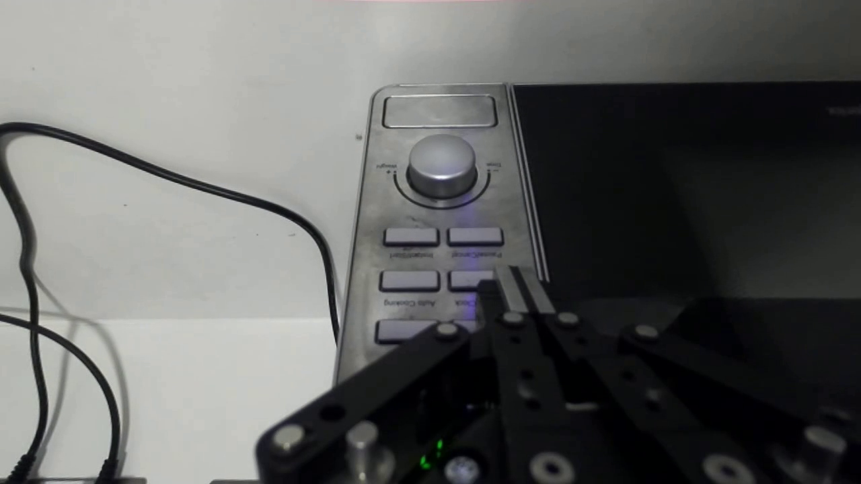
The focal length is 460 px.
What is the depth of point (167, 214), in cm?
37.5
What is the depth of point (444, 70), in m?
0.27
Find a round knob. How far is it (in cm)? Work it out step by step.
Pixel: (440, 173)
Opposite edges: (409, 166), (475, 166)
Size in the image = 475 - 409 = 66 px
Physical size ≈ 2.9 cm
Depth = focal length · physical size / size in the image = 460 · 2.9 / 66 = 20.2 cm
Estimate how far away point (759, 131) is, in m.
0.23
